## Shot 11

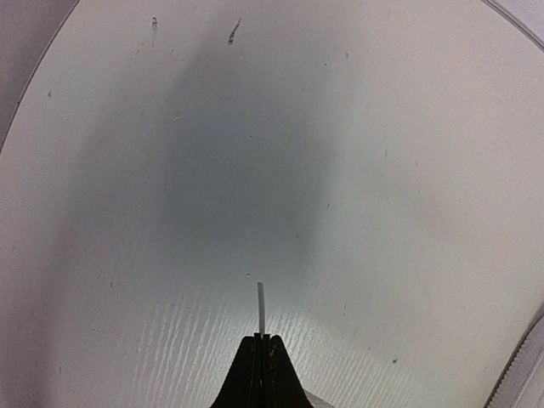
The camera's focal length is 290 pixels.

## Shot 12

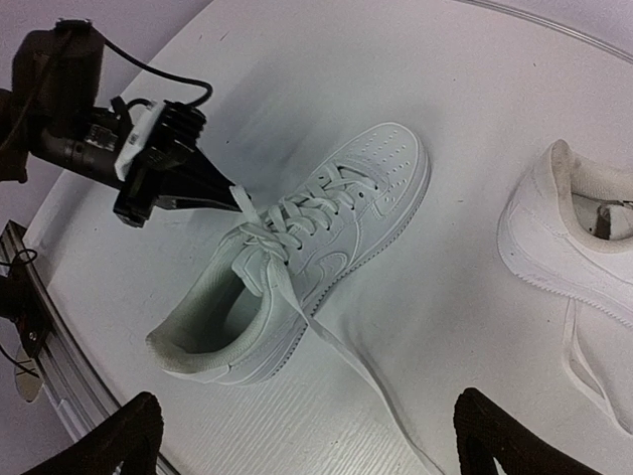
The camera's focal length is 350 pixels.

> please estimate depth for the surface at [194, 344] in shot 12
approximately 241 mm
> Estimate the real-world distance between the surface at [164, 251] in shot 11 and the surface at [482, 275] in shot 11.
approximately 238 mm
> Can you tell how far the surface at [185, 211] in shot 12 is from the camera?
approximately 389 mm
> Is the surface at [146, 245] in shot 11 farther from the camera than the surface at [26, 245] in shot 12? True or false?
false
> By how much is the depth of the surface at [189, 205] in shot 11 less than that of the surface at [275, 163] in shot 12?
203 mm
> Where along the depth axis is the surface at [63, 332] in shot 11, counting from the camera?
approximately 160 mm
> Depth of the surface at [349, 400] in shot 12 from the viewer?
approximately 265 mm
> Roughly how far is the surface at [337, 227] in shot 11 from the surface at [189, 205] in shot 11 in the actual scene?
approximately 94 mm
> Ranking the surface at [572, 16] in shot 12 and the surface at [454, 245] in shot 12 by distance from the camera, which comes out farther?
the surface at [572, 16] in shot 12
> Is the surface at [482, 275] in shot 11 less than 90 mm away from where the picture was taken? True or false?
false
